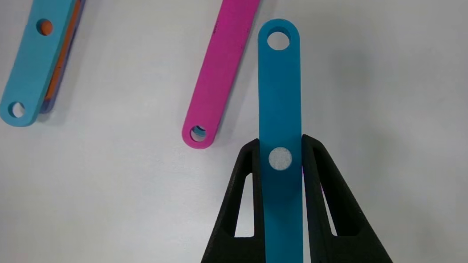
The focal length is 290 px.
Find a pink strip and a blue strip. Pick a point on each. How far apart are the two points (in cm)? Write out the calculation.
Pink strip: at (209, 93), depth ≈ 16.8 cm
Blue strip: at (39, 49), depth ≈ 16.1 cm
Difference across the image ≈ 9.8 cm
Depth difference = 16.8 - 16.1 = 0.7 cm
Distance = √(difference across the image² + depth difference²) = √(9.8² + 0.7²) = 9.8 cm
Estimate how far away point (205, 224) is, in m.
0.183
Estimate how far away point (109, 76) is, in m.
0.173
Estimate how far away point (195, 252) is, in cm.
18.4
